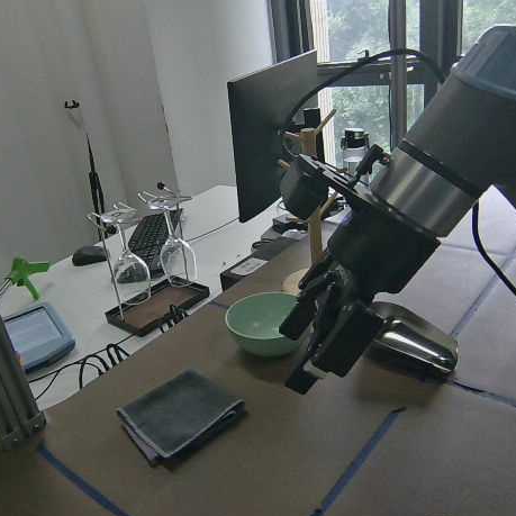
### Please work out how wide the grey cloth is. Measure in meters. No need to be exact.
0.14 m

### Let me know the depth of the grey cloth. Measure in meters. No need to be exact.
0.70 m

